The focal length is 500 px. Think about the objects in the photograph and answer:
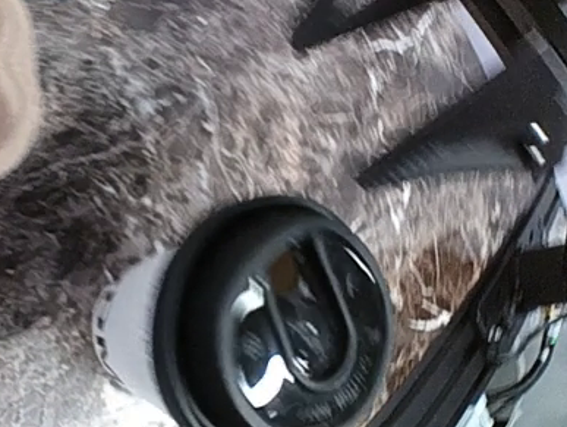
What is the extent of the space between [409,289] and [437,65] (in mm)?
230

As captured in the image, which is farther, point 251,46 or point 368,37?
point 368,37

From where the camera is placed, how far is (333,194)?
337 millimetres

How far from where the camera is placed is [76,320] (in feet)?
0.708

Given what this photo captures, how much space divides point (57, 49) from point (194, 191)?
10.7 cm

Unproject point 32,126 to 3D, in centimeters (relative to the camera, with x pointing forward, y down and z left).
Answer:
(17.8, -3.4, 9.8)

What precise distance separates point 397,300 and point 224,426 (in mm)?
252

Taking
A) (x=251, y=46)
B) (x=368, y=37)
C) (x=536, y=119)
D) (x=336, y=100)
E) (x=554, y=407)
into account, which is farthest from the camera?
(x=554, y=407)

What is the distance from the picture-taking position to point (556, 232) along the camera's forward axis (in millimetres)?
581

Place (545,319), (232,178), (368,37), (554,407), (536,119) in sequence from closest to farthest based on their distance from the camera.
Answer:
(536,119)
(232,178)
(368,37)
(545,319)
(554,407)

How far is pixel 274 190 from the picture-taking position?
30.5 centimetres

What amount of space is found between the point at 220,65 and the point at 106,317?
17.1 cm

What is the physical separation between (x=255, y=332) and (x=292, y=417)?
0.028 meters

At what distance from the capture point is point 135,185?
0.815ft

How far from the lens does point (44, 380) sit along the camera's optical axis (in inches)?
7.91

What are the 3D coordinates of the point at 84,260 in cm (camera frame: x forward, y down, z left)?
(22.4, 2.3, 9.4)

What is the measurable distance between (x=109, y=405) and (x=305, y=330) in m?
0.129

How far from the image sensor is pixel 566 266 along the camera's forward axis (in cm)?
41.2

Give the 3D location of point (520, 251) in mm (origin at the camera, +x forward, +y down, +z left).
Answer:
(470, 39, -240)

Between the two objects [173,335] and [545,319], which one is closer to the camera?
[173,335]

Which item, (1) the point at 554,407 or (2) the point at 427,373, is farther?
(1) the point at 554,407

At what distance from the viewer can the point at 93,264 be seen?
0.743ft

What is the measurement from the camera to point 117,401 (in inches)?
8.68
